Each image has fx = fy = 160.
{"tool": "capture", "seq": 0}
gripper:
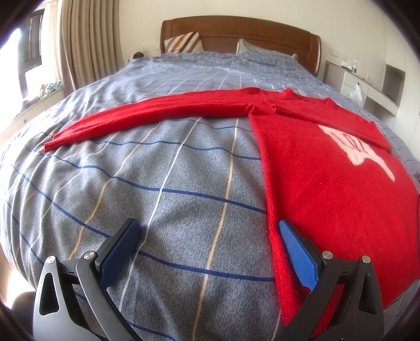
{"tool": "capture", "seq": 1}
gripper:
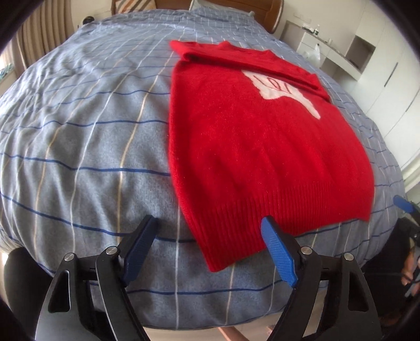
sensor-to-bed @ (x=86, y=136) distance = 123 mm
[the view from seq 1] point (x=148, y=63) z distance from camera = 220 mm
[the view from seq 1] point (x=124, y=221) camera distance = 108 mm
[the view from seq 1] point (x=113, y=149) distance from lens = 122 mm
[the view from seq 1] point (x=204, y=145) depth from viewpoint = 134 mm
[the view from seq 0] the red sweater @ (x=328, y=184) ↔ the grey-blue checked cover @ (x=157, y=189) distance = 141 mm
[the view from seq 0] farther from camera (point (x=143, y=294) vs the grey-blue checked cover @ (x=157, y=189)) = the grey-blue checked cover @ (x=157, y=189)
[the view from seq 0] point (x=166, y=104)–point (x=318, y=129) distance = 230 mm
